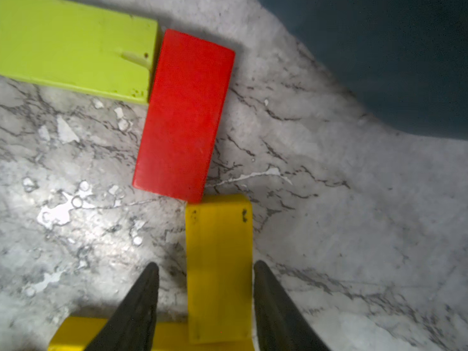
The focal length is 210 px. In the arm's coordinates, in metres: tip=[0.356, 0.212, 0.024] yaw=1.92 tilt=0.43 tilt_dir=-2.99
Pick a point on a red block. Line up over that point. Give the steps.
Red block: pixel (184, 115)
Going straight down, the gripper lands at: (208, 276)
Offset right in the picture ≈ -0.011 m
Offset up in the picture ≈ 0.066 m
Picture right, in the arm's axes = (cos(yaw), sin(yaw)) = (cos(1.92), sin(1.92)) = (-0.342, 0.940)
Picture up, in the arm's axes = (-sin(yaw), cos(yaw)) = (-0.940, -0.342)
Move = offset right · picture right + offset up · picture up = -0.011 · (-0.342, 0.940) + 0.066 · (-0.940, -0.342) = (-0.058, -0.033) m
Target = tip + move = (0.356, 0.212) + (-0.058, -0.033) = (0.298, 0.179) m
Length of the move = √((-0.058)² + (-0.033)²) = 0.067 m
Lined up before the move (within 0.02 m)? 0.067 ≥ 0.02, so no
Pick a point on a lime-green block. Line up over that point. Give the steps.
Lime-green block: pixel (71, 45)
Going straight down, the gripper lands at: (208, 276)
Offset right in the picture ≈ -0.054 m
Offset up in the picture ≈ 0.090 m
Picture right, in the arm's axes = (cos(yaw), sin(yaw)) = (cos(1.92), sin(1.92)) = (-0.342, 0.940)
Picture up, in the arm's axes = (-sin(yaw), cos(yaw)) = (-0.940, -0.342)
Move = offset right · picture right + offset up · picture up = -0.054 · (-0.342, 0.940) + 0.090 · (-0.940, -0.342) = (-0.066, -0.082) m
Target = tip + move = (0.356, 0.212) + (-0.066, -0.082) = (0.290, 0.130) m
Length of the move = √((-0.066)² + (-0.082)²) = 0.105 m
Lined up before the move (within 0.02 m)? 0.105 ≥ 0.02, so no
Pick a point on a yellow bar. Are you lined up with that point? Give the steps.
Yellow bar: pixel (218, 233)
Going straight down, the gripper lands at: (208, 276)
Offset right in the picture ≈ 0.004 m
Offset up in the picture ≈ 0.019 m
Picture right, in the arm's axes = (cos(yaw), sin(yaw)) = (cos(1.92), sin(1.92)) = (-0.342, 0.940)
Picture up, in the arm's axes = (-sin(yaw), cos(yaw)) = (-0.940, -0.342)
Move = offset right · picture right + offset up · picture up = 0.004 · (-0.342, 0.940) + 0.019 · (-0.940, -0.342) = (-0.019, -0.003) m
Target = tip + move = (0.356, 0.212) + (-0.019, -0.003) = (0.337, 0.209) m
Length of the move = √((-0.019)² + (-0.003)²) = 0.019 m
Lined up (within 0.02 m)? 0.019 < 0.02, so yes
